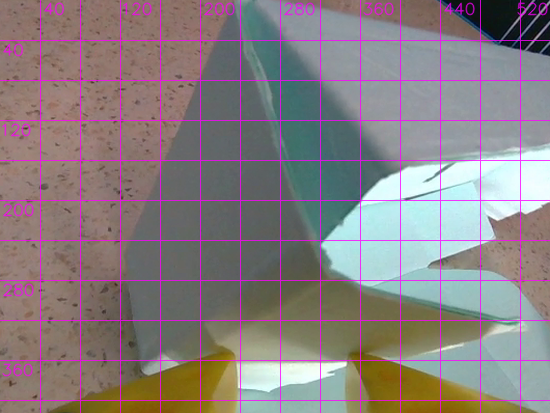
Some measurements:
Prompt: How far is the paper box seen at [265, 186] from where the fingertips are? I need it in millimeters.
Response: 51 mm.

